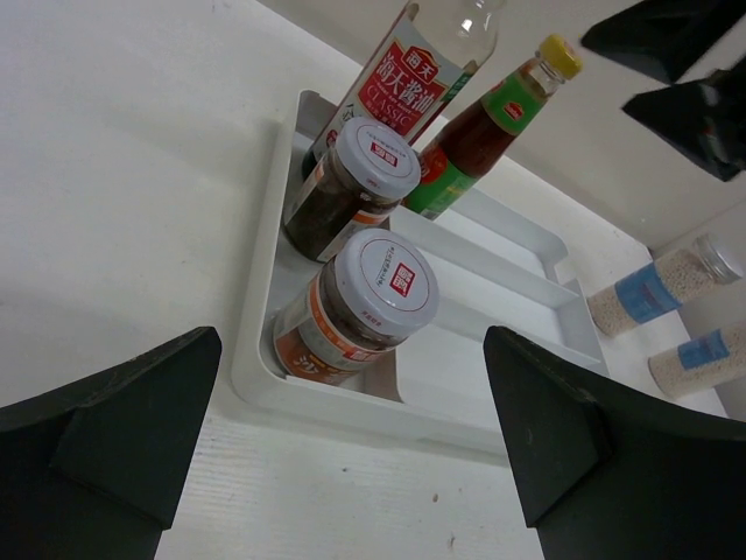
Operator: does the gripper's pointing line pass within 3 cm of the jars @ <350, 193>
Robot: No
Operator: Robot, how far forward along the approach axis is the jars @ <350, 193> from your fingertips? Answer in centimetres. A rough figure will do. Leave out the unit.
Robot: 15
